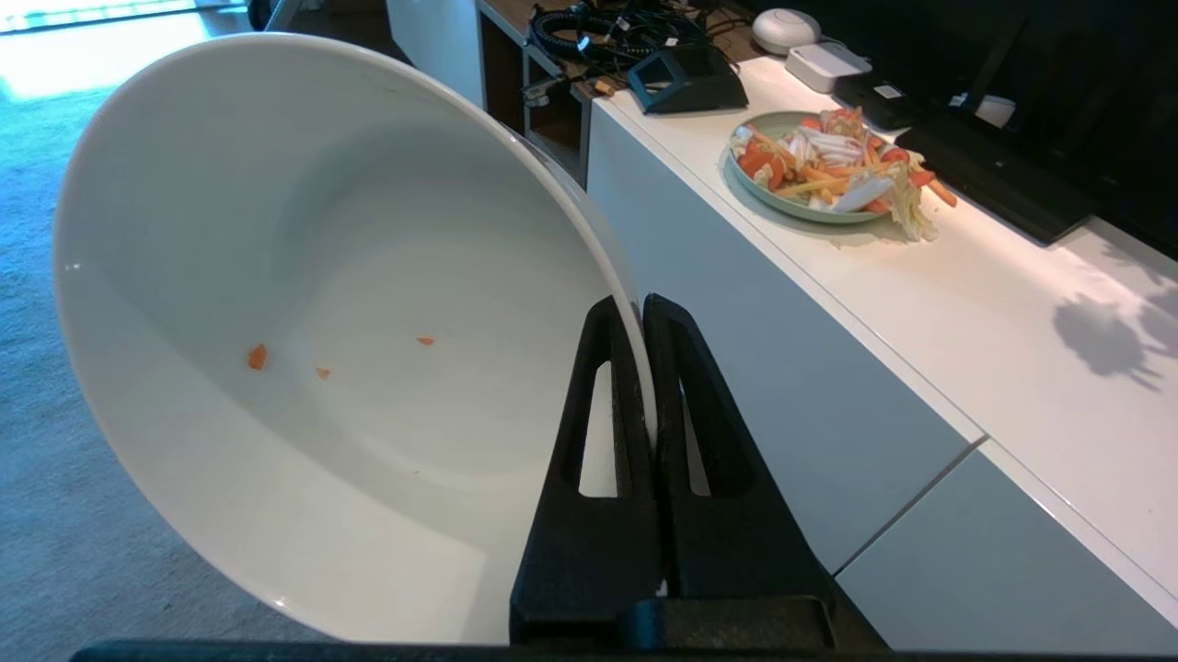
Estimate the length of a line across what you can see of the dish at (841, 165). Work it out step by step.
Real span: about 24.1 cm
Opposite edges: (729, 143), (943, 186)
Span in pixels = sqrt((943 - 729)^2 + (186 - 143)^2) = 218 px
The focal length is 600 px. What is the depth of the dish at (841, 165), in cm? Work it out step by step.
Depth = focal length * real span / span in pixels = 600 * 24.1 / 218 = 66.3 cm
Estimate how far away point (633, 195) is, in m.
0.755
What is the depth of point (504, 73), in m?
1.079
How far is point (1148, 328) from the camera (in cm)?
54.9
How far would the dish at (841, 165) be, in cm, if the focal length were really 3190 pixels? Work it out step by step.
Depth = focal length * real span / span in pixels = 3190 * 24.1 / 218 = 352.7 cm
